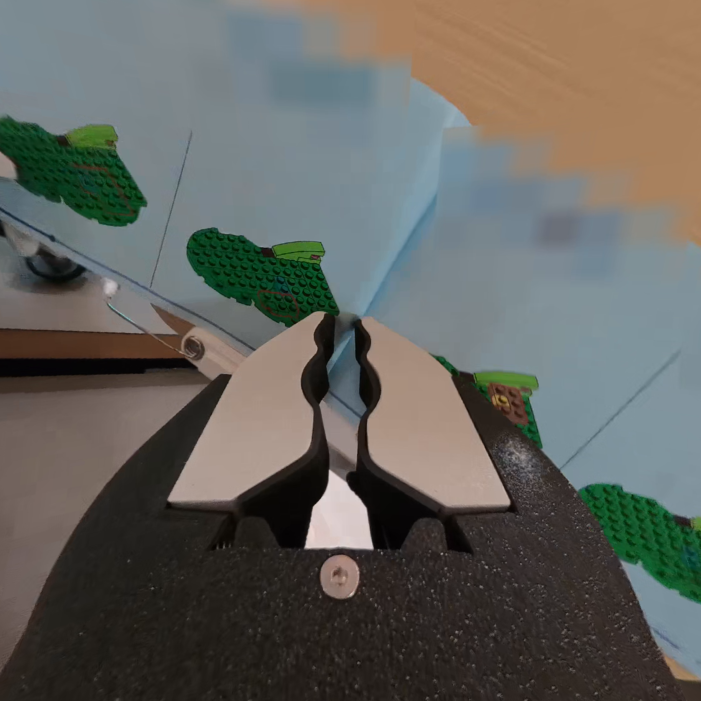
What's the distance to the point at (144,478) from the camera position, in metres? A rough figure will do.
0.07 metres
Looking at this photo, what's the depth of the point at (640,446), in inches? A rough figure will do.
5 inches
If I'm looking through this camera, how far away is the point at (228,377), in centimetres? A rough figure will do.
9 centimetres
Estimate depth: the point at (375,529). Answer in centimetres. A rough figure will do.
29 centimetres
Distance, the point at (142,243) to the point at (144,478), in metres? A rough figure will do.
0.13 metres
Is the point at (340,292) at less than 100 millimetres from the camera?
no
